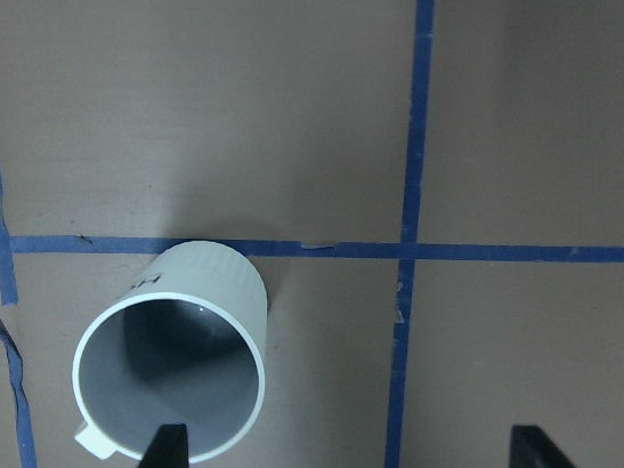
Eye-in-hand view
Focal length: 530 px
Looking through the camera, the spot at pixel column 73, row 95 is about 290 mm away.
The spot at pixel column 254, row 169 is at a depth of 304 mm.
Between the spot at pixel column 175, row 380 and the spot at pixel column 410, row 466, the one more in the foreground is the spot at pixel column 175, row 380.
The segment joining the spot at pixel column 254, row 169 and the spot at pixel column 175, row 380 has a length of 129 mm.
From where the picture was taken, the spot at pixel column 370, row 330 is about 330 mm away.
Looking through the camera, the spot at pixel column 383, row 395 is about 342 mm away.
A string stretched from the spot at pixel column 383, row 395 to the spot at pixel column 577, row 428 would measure 134 mm.
